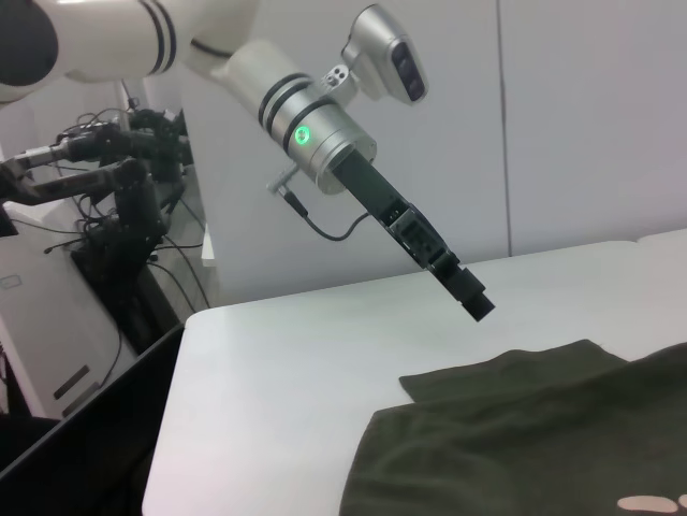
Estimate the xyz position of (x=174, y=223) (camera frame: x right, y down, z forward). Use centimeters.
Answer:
(-54.4, -11.8, 202.5)

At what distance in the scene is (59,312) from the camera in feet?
5.779

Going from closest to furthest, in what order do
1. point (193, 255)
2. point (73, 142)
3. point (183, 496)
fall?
1. point (183, 496)
2. point (73, 142)
3. point (193, 255)

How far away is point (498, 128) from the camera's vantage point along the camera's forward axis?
84.6 cm

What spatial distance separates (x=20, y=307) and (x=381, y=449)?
1.492m

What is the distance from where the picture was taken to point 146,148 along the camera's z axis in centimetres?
163.4

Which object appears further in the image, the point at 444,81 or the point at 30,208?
the point at 30,208

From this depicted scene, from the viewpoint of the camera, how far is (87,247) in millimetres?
1755

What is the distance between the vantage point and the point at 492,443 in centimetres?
47.2

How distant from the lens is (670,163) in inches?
34.92

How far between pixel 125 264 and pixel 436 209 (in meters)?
1.165

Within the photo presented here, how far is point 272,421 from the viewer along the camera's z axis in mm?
552

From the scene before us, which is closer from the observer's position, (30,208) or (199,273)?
(30,208)

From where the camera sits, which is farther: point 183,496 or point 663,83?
point 663,83

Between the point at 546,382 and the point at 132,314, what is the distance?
1524 millimetres

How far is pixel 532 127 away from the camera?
0.850m

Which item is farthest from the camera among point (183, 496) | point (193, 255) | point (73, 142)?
point (193, 255)

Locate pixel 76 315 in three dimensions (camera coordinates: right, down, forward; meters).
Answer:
(-0.747, 0.149, 1.795)

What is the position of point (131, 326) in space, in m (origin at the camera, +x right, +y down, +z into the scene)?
(-0.621, 0.185, 1.862)

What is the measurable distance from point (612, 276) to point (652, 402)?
27.9 cm

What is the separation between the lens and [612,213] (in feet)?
2.955

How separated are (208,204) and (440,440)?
482 mm

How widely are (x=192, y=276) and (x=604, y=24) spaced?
1504mm
